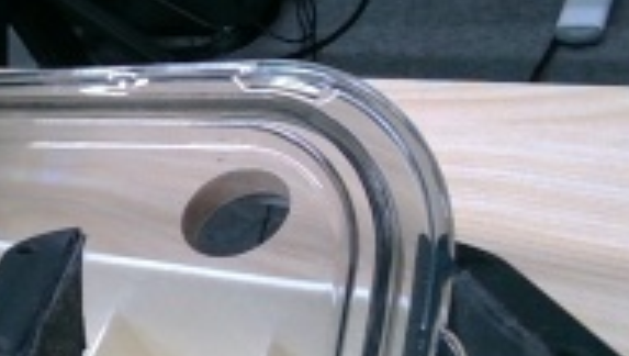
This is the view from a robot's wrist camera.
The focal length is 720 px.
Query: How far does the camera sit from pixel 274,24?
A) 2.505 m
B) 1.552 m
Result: B
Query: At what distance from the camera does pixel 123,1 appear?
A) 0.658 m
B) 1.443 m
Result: B
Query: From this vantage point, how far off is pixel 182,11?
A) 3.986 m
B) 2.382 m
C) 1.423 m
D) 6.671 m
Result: C
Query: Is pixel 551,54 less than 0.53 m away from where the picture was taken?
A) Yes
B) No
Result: B
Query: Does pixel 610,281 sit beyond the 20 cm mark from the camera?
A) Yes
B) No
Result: A
